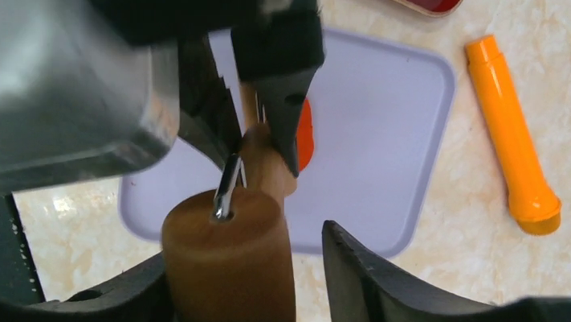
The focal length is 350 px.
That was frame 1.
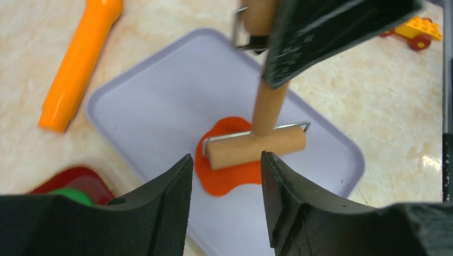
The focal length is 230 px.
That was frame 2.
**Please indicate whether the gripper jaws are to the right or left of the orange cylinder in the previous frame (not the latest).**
left

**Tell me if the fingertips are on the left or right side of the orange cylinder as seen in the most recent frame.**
right

